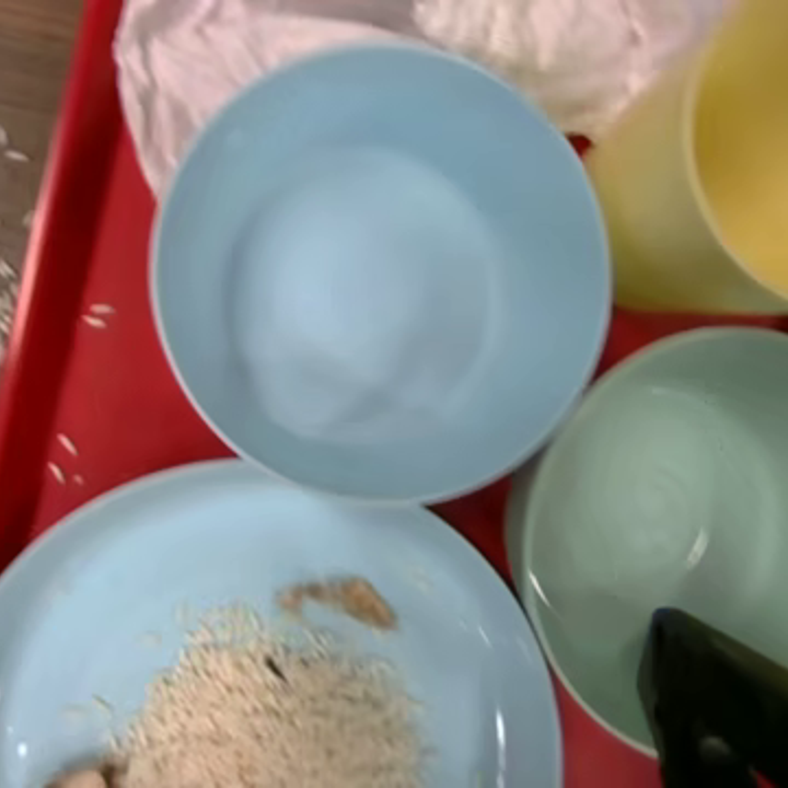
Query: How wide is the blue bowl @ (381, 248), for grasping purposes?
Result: Approx. 0.118 metres
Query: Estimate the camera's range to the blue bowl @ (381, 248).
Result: Approx. 0.227 metres
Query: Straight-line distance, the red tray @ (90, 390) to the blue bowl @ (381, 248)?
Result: Approx. 0.102 metres
